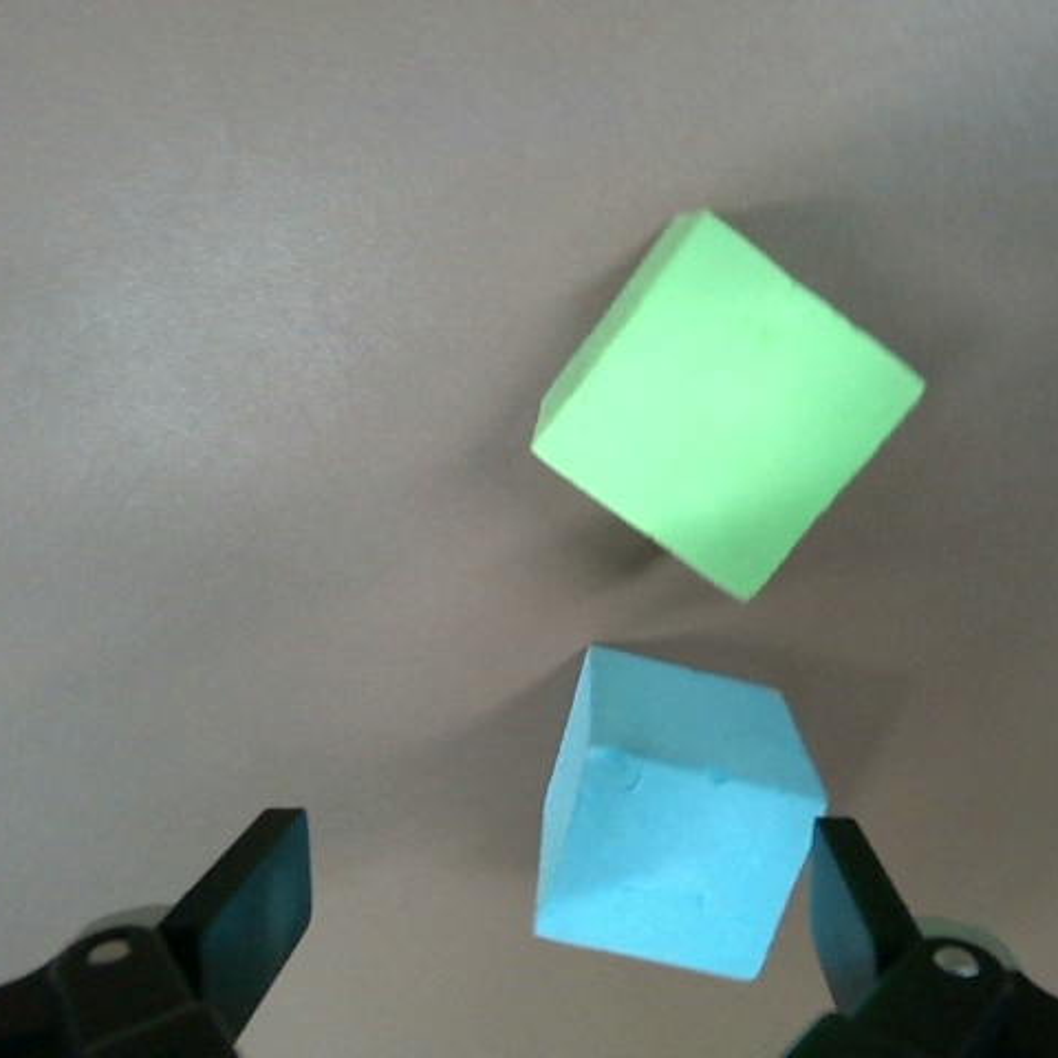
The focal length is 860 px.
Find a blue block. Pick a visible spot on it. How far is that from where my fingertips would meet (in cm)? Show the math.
Where the fingertips would meet: at (561, 861), depth ≈ 16.4 cm
Blue block: at (684, 803), depth ≈ 20.8 cm
Ahead = object depth - fingertip depth = 20.8 - 16.4 = 4.4 cm
Right of the fingertips ≈ 2.7 cm
Down from the fingertips ≈ 0.2 cm
Straight-line distance = √(ahead² + right² + down²) = √(4.4² + 2.7² + 0.2²) = 5.2 cm
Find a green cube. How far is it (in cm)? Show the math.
Position in the image: (724, 402)
Edges: (633, 526), (809, 291)
Span in pixels = √((809 - 633)² + (526 - 291)²) = 294 px
True span ≈ 6.0 cm
Depth = focal length · true span / span in pixels = 860 · 6.0 / 294 = 17.6 cm
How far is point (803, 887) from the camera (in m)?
0.287
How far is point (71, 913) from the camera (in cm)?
28.9
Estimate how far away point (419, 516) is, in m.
0.246
